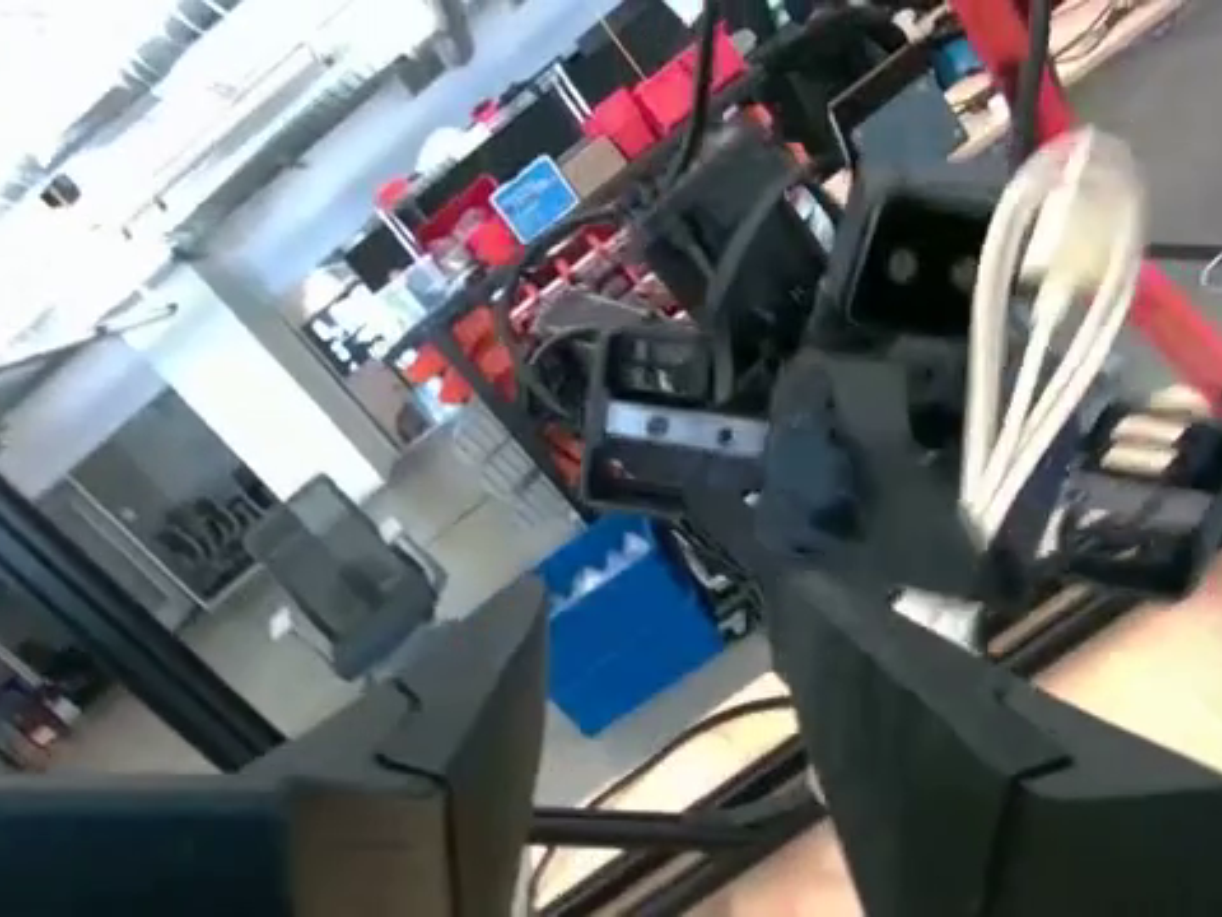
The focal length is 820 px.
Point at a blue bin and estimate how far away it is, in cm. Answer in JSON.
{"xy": [635, 632], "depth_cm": 229.1}
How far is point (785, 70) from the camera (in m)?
2.054
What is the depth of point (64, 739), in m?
4.777
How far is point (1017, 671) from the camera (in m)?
0.590
